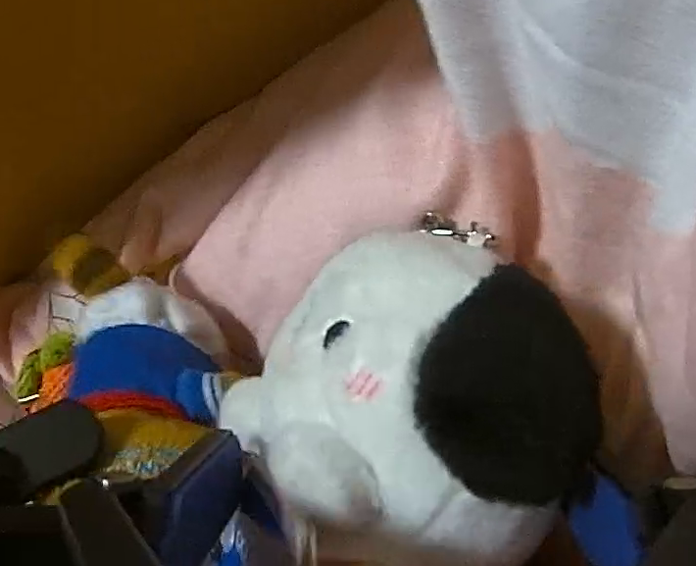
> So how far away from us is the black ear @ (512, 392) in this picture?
Looks like 4.4in.
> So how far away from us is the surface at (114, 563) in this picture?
Looks like 3.0in.
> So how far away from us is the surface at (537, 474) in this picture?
Looks like 4.3in.
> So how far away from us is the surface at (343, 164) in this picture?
Looks like 8.1in.
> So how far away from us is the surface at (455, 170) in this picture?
Looks like 7.1in.
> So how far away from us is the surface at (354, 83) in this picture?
Looks like 8.1in.
